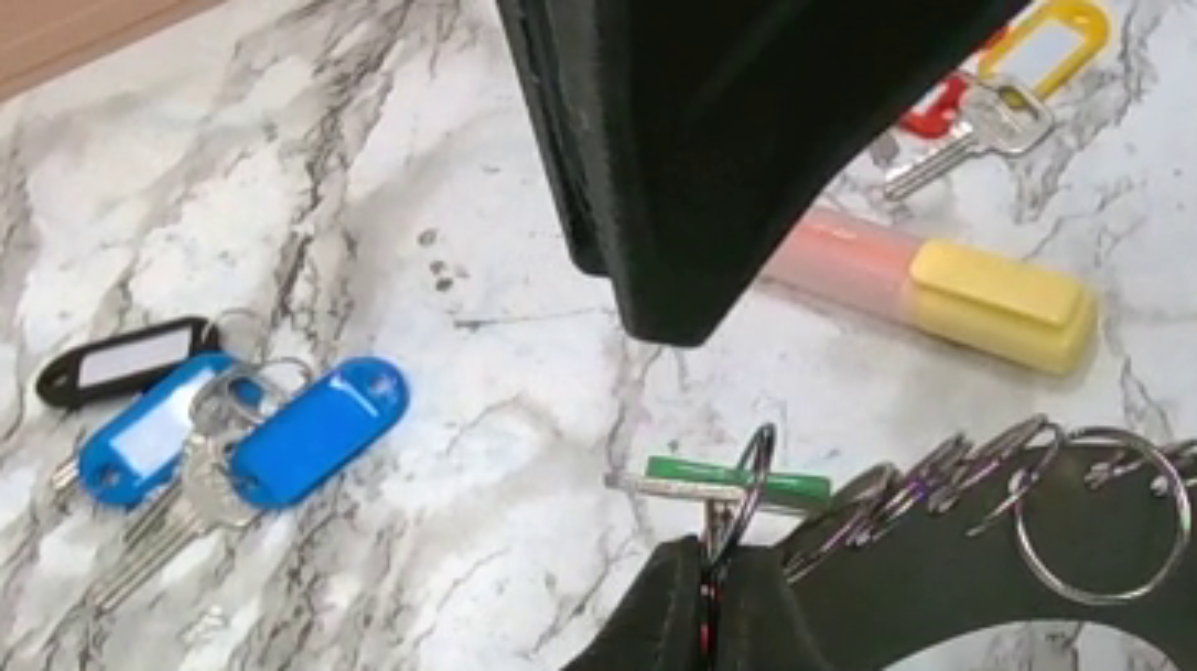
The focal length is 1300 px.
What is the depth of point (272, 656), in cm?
29.2
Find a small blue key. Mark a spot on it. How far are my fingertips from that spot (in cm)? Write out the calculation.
Where the fingertips would meet: pixel (719, 577), depth ≈ 14.9 cm
Small blue key: pixel (352, 404), depth ≈ 32.2 cm
Ahead = object depth - fingertip depth = 32.2 - 14.9 = 17.3 cm
Right of the fingertips ≈ -9.9 cm
Down from the fingertips ≈ -2.1 cm
Total distance = √(ahead² + right² + down²) = √(17.3² + (-9.9)² + (-2.1)²) = 20.0 cm
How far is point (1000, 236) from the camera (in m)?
0.34
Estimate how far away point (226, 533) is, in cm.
31.2
